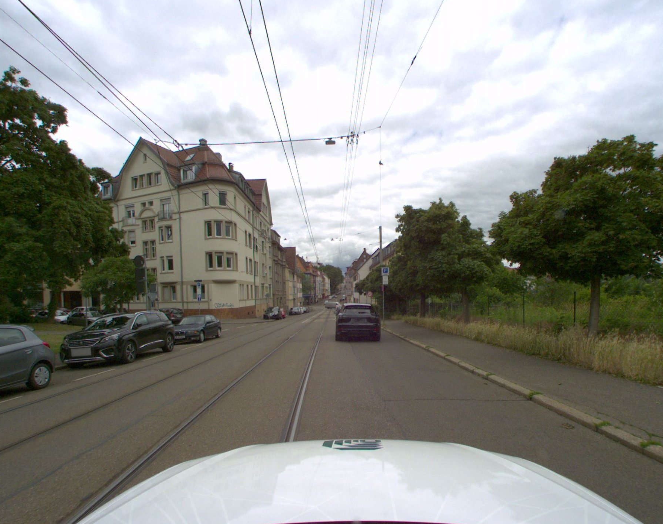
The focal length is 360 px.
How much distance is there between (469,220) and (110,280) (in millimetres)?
20421

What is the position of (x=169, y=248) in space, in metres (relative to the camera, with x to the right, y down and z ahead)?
(-17.67, -1.27, 40.69)

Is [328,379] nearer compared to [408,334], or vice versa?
[328,379]

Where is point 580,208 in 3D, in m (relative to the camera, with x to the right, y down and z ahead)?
(5.61, -1.17, 7.98)

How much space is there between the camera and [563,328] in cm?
982

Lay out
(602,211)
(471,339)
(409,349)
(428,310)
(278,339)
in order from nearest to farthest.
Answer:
1. (602,211)
2. (409,349)
3. (471,339)
4. (278,339)
5. (428,310)

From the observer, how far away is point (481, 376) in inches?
295

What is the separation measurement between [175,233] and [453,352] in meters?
37.2

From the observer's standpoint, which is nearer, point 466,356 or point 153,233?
point 466,356

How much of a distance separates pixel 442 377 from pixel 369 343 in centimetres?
682

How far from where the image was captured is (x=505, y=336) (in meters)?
11.1

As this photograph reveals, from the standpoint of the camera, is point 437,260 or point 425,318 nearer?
point 437,260

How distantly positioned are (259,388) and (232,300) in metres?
34.2

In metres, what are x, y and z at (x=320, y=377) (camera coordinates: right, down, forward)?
(-0.22, 2.43, 7.41)

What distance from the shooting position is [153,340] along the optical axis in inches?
511

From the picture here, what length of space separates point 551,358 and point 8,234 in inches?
625

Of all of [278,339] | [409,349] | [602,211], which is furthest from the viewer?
[278,339]

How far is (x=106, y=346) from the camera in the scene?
1065 cm

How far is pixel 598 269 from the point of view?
329 inches

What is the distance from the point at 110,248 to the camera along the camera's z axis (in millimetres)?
14660

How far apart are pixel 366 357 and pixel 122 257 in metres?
19.8

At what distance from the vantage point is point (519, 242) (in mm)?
8243

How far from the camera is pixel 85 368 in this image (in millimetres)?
10584
